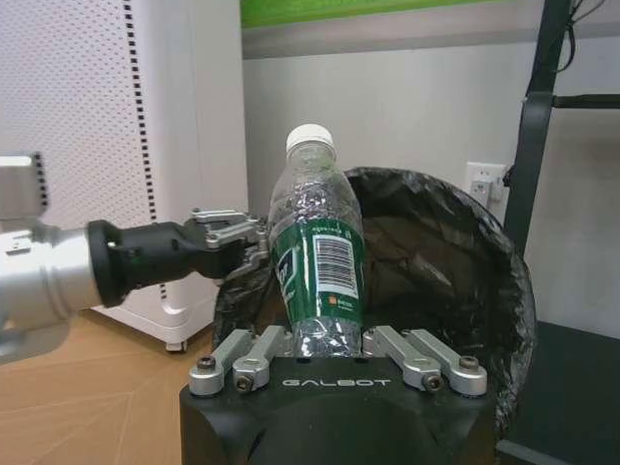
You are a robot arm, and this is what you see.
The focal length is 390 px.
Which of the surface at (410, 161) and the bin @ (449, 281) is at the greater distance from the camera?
surface at (410, 161)
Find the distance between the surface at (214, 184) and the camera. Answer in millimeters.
888
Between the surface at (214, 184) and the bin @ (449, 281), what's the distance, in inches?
26.9
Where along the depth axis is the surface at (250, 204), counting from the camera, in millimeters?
1322
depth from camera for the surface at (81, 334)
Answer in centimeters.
99.3
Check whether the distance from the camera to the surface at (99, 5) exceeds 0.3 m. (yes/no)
yes
